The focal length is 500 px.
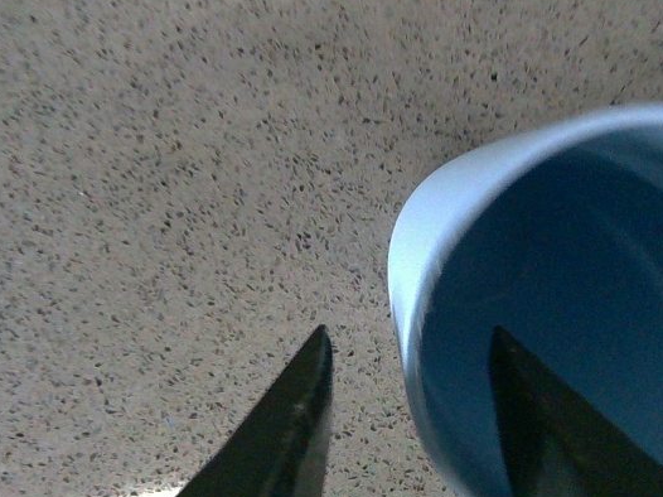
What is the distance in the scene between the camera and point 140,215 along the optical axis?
0.638 feet

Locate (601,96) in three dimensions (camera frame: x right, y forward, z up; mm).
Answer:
(101, 181, 57)

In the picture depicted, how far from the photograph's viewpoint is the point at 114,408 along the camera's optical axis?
203 mm

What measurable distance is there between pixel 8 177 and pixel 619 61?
236mm

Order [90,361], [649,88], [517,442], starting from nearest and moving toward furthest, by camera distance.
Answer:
[517,442] < [649,88] < [90,361]

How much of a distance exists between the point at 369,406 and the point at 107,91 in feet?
0.51

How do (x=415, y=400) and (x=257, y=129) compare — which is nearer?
(x=415, y=400)

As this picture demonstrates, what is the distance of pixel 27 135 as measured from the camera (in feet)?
0.64

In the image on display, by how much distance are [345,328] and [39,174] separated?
131 millimetres

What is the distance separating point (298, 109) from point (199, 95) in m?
0.04

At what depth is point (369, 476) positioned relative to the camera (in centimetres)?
19.9

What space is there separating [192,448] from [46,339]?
0.07 meters

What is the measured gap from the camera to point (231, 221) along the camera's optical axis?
0.630 feet

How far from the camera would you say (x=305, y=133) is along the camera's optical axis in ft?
0.62

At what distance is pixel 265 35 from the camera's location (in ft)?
0.61

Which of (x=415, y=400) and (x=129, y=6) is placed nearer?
(x=415, y=400)

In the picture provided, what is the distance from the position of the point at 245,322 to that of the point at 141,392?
0.05m

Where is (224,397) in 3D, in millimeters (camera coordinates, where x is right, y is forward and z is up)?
(-41, 199, -58)

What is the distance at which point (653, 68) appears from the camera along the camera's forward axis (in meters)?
0.18

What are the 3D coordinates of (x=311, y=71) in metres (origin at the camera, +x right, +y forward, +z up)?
(-0.007, 0.186, 0.066)

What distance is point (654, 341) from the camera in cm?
12.7

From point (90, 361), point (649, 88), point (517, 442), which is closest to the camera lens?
point (517, 442)

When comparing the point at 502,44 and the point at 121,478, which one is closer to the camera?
the point at 502,44
